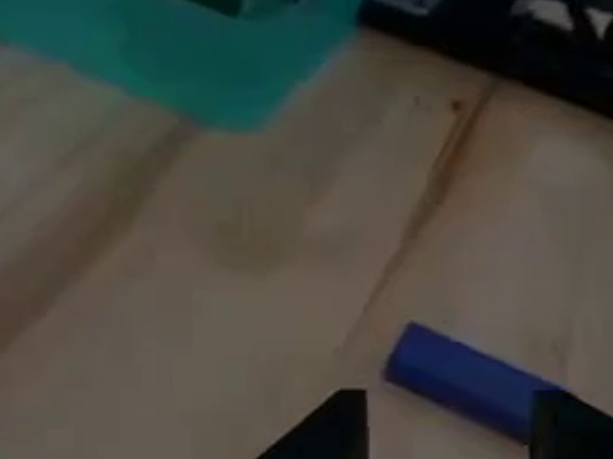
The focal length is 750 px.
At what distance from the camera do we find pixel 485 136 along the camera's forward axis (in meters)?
0.46

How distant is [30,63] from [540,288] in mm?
307

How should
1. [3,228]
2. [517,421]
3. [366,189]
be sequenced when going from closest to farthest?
[517,421], [3,228], [366,189]

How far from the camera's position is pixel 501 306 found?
34.7 centimetres

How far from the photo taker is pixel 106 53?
0.43 metres

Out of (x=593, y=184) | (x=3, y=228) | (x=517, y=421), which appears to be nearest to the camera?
(x=517, y=421)

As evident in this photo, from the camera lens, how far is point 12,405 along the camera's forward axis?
0.888 ft

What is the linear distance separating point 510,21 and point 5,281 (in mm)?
374

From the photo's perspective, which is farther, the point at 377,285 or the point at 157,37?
the point at 157,37

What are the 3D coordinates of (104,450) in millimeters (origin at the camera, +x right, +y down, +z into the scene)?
(-70, 78, 261)

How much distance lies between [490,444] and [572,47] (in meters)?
0.35

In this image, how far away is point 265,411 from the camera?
0.28m

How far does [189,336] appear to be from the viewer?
0.31m

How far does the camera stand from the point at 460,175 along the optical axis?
0.43 m

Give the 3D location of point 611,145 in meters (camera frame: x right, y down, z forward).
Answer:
(0.203, -0.056, 0.483)

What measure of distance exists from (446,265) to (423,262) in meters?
0.01

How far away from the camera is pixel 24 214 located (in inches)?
13.69

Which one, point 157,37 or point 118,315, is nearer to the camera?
point 118,315

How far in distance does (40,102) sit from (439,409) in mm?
269

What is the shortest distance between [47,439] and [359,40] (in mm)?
366

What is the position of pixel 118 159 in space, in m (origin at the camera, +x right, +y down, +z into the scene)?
(-0.093, -0.034, 0.390)

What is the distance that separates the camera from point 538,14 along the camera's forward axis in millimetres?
537

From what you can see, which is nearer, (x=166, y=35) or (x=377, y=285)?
(x=377, y=285)
